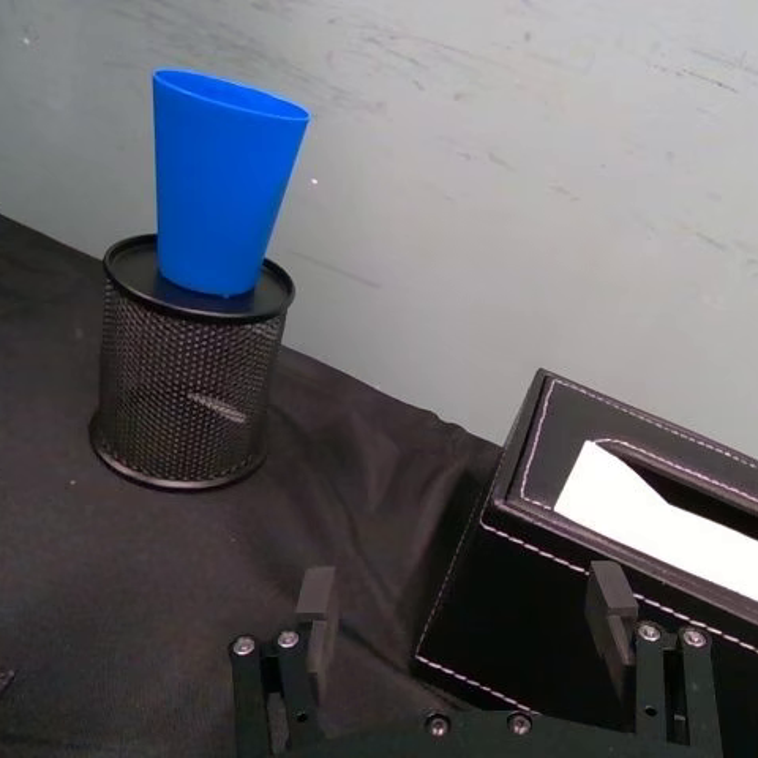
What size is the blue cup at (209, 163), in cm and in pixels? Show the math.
Physical span ≈ 9.3 cm
Endpoints: (171, 280), (236, 82)
Apparent span = √((236 − 171)² + (280 − 82)²) = 208 px
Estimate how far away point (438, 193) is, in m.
0.670
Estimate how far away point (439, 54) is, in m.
0.616
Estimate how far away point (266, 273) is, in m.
0.307
